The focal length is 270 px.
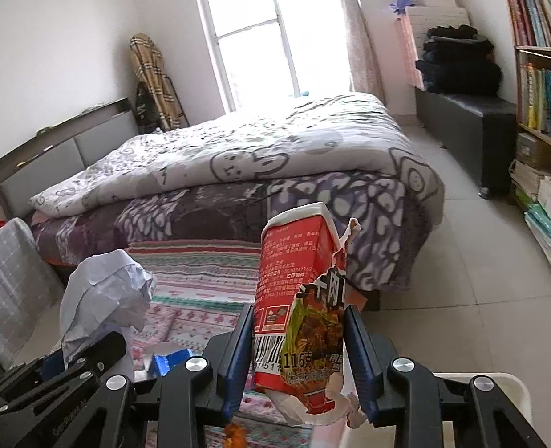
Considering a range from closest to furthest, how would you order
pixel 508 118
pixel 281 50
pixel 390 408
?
pixel 390 408, pixel 508 118, pixel 281 50

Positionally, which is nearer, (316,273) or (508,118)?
(316,273)

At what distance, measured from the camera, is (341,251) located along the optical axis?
0.120m

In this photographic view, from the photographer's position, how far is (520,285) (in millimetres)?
552

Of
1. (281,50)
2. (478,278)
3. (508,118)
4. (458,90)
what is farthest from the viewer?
(281,50)

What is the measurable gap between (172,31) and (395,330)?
3163 mm

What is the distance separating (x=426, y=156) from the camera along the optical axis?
146.6cm

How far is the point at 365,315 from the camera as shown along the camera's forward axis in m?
0.666

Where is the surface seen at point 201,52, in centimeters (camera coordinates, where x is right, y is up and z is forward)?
(-78.7, 174.3, 233.2)

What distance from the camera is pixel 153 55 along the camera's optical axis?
2.274 metres

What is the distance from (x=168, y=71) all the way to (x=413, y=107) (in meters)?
2.497

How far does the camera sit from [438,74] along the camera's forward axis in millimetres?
1202

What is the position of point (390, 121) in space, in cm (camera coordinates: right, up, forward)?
(38.5, 36.1, 84.5)

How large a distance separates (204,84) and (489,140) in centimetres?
258.4

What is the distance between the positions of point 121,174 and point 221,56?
6.931ft

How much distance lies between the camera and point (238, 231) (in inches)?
23.71

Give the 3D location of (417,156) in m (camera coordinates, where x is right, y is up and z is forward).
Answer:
(0.330, 0.165, 0.573)

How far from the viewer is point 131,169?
91.7cm

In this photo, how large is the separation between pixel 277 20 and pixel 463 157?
81.09 inches

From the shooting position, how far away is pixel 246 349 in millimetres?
95

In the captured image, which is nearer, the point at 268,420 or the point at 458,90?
the point at 268,420

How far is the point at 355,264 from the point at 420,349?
288mm

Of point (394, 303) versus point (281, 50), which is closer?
point (394, 303)
